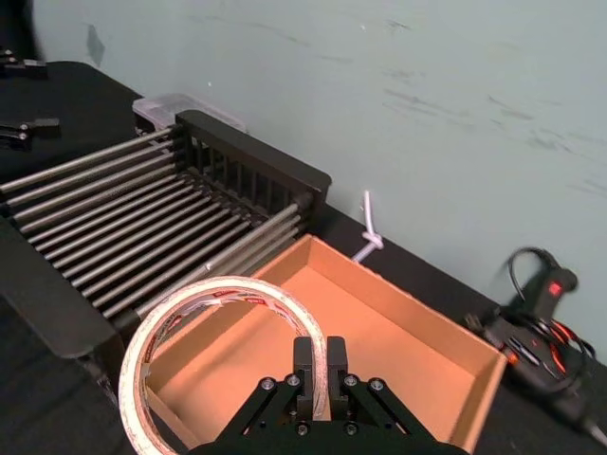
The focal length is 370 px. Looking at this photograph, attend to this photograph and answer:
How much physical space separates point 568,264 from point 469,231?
8.9 cm

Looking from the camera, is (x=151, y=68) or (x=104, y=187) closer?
(x=104, y=187)

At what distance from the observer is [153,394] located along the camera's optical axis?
23.9 centimetres

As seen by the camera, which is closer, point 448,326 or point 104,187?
point 448,326

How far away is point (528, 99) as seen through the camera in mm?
298

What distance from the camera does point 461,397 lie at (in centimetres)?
30.1

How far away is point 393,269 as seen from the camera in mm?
405

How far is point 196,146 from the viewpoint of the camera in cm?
46.7

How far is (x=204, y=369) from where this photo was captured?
29.3 cm

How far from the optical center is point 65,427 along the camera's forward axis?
0.250 metres

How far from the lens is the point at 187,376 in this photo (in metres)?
0.287

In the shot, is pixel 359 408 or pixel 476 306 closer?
pixel 359 408

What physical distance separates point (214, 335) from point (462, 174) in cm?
27.2

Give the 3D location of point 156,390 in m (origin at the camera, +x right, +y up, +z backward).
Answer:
(-0.110, -0.116, -0.273)

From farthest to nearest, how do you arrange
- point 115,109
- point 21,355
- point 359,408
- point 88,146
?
point 115,109
point 88,146
point 21,355
point 359,408

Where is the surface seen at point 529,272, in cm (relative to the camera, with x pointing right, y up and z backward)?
(21.7, -3.8, -35.9)

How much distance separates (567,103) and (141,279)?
38.2cm

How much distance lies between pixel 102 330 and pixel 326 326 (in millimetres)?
186

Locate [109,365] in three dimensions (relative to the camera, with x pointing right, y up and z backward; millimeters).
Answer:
(-118, -80, -223)

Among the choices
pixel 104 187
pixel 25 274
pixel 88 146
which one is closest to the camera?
pixel 25 274

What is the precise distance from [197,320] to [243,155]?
18.7cm

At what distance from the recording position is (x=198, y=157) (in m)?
0.454

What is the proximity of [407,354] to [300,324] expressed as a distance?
180 millimetres
